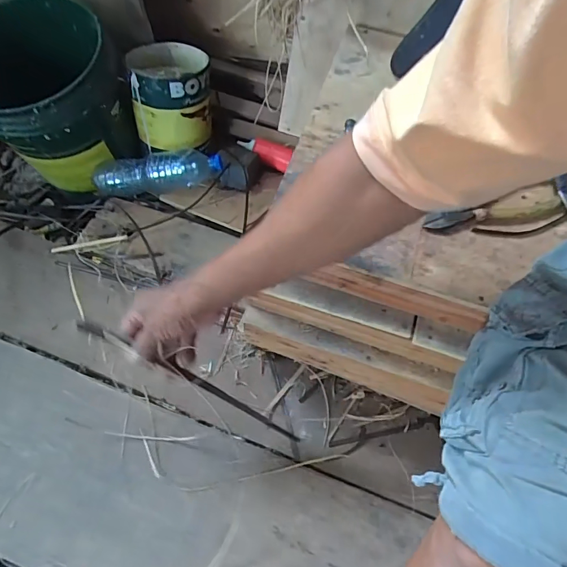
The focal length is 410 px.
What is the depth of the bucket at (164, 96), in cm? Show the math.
Edge pixels: (168, 41), (168, 151)
Physical size ≈ 23.3 cm
Apparent size = 151 - 41 = 110 px
Distance = focal length * physical size / apparent size = 410 * 23.3 / 110 = 86.8 cm
